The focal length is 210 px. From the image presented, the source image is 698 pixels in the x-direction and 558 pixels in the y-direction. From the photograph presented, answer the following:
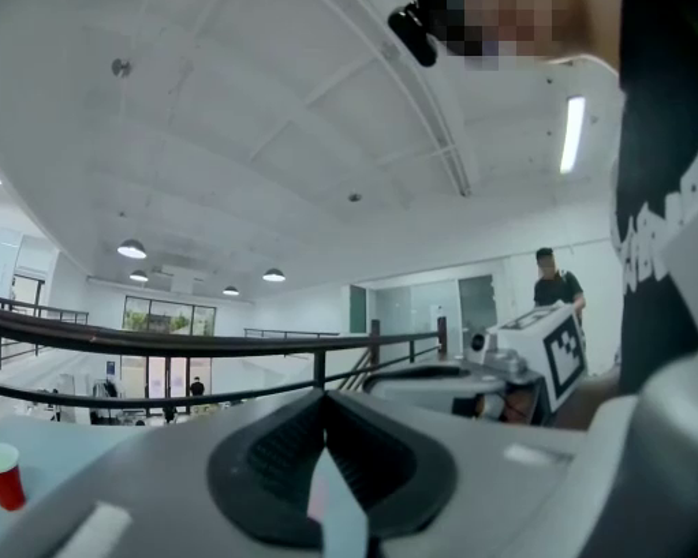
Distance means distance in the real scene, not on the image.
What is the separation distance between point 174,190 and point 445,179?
5.605m

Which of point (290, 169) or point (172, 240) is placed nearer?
point (290, 169)

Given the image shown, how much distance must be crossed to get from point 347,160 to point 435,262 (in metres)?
2.611

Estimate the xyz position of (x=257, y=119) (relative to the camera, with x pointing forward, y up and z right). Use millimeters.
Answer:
(2394, 2364, -1251)

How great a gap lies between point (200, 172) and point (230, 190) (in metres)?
0.736

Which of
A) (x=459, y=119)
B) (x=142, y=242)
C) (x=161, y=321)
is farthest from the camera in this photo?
(x=161, y=321)

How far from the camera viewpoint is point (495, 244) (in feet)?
11.588

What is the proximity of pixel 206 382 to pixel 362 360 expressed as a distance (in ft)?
22.343

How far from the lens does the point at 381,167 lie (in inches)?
138.39

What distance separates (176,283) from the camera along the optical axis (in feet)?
17.210

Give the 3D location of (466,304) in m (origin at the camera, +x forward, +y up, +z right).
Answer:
(5.520, -0.702, 3.346)

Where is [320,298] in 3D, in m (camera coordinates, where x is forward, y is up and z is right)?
(6.181, -0.580, -0.867)

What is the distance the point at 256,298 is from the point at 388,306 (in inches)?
202.18

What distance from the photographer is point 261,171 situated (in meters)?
3.384

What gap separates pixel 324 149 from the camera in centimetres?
310.7

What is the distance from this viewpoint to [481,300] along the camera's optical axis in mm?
5287

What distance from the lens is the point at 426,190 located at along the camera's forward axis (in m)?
4.114

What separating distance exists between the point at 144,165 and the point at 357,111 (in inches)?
153.47

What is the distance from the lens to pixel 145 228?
3978 millimetres

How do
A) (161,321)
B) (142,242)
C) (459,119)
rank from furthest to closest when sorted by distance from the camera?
(161,321), (142,242), (459,119)

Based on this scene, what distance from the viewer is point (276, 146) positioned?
294.2cm

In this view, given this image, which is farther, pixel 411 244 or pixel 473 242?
pixel 411 244

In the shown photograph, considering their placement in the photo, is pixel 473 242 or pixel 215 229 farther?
pixel 215 229
